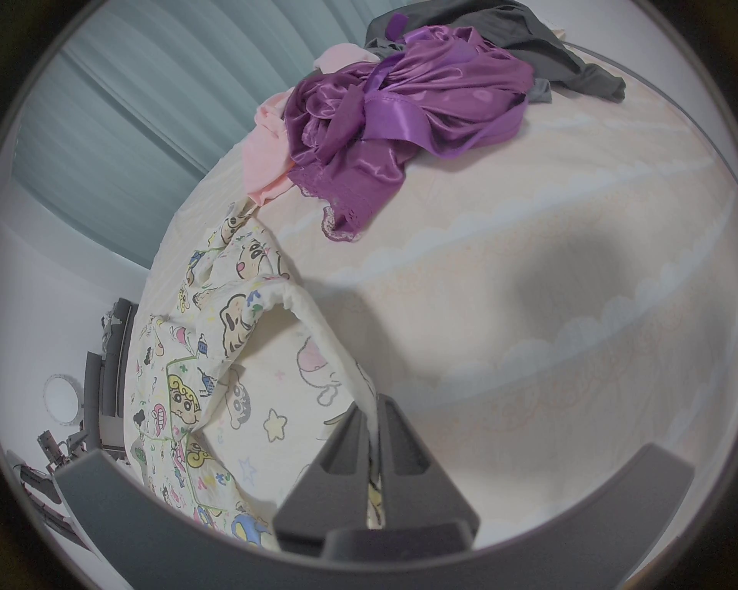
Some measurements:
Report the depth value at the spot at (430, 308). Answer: around 9.7 centimeters
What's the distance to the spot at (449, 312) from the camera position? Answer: around 9.3 centimeters
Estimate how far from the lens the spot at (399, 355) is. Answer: around 9.5 centimeters
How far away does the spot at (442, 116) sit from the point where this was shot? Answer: around 10.7 centimeters
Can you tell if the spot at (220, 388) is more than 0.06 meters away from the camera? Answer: yes
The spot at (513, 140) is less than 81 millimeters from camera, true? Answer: no
